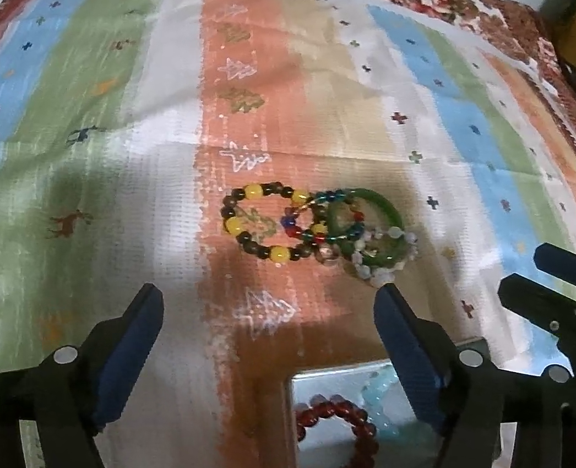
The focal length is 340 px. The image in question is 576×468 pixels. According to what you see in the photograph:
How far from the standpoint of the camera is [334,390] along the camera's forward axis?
21.6 cm

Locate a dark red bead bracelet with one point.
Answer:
[336,442]

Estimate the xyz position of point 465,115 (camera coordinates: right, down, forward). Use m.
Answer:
(0.265, -0.168, 0.428)

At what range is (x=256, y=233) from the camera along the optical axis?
0.848ft

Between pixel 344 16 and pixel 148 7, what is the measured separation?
1.063 feet

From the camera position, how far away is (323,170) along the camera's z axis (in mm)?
308

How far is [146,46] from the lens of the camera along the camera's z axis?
322mm

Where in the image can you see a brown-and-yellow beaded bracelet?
[259,220]

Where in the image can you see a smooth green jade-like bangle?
(364, 225)

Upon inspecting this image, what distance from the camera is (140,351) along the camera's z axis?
0.299 feet

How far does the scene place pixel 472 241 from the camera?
321 millimetres

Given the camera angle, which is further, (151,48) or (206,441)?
(151,48)

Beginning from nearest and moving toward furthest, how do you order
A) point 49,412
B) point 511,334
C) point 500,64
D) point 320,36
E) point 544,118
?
point 49,412, point 511,334, point 320,36, point 544,118, point 500,64

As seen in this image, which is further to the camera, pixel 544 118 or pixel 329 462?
pixel 544 118

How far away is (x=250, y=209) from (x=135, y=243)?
9.3 centimetres

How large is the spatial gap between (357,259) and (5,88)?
0.399m

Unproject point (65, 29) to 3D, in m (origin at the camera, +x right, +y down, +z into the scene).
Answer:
(-0.283, -0.256, 0.304)

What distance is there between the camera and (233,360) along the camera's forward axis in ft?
0.681

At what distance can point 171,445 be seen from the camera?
16.8cm

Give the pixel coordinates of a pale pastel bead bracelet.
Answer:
[382, 257]

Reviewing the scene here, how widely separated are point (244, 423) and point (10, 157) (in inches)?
11.08
